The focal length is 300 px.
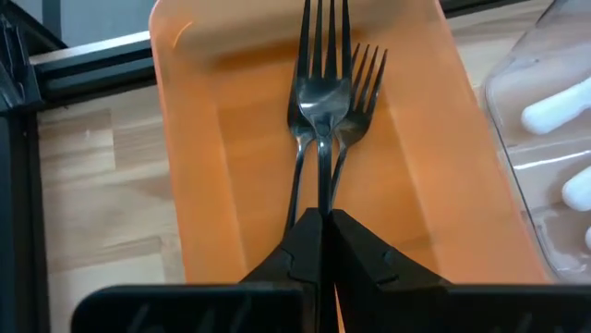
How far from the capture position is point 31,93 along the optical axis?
16.8cm

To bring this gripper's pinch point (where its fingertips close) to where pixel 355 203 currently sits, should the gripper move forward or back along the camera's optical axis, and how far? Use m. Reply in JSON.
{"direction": "forward", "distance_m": 0.068}

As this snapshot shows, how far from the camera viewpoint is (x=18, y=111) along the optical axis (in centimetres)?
17.1

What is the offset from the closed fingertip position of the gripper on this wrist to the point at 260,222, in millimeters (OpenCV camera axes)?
(-32, 12, 67)

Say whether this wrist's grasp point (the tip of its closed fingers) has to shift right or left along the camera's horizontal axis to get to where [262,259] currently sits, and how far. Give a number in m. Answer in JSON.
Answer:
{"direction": "left", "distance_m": 0.031}

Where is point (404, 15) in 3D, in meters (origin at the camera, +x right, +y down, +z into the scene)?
(0.058, -0.084, 0.162)

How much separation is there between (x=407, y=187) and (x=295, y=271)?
5.32 inches

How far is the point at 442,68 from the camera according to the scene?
152mm

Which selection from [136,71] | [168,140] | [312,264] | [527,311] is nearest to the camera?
[527,311]

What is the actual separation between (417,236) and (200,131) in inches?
5.52

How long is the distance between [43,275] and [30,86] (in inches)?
4.24

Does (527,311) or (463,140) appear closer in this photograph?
(527,311)

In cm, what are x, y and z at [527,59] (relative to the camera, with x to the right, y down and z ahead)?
(15.1, -7.2, 19.5)

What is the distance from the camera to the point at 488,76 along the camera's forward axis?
193mm

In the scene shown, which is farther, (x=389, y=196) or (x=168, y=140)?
(x=389, y=196)

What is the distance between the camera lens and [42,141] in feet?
0.62

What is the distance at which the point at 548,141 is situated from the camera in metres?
0.18

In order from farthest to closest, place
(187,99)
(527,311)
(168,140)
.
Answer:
(187,99) → (168,140) → (527,311)

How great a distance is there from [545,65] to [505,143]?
0.204ft

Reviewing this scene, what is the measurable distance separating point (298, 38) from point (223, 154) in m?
0.08

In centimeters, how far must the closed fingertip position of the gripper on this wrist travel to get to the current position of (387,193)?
8.2

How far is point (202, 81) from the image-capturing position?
183mm

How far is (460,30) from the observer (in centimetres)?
20.0

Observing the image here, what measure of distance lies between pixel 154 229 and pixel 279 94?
0.366 ft

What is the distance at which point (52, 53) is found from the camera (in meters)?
0.20

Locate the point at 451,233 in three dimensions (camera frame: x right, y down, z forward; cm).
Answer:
(8.9, 3.7, 17.3)

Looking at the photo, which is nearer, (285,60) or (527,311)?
(527,311)
